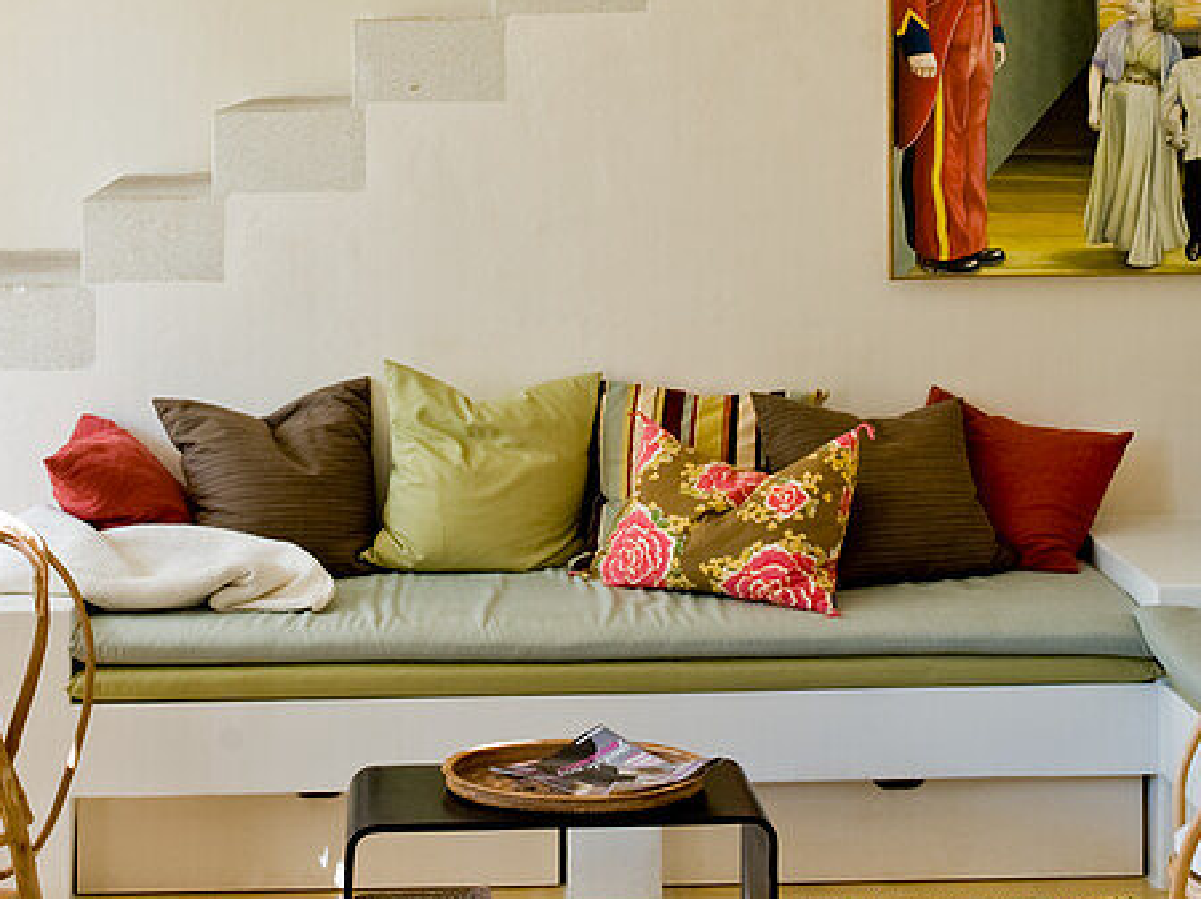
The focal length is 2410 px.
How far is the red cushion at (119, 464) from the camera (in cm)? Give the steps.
Endpoints: (50, 492), (188, 492)
Real size: about 28.5 cm
Size in pixels = 188 - 50 = 138 px
Depth = focal length * real size / size in pixels = 2410 * 28.5 / 138 = 497.7 cm
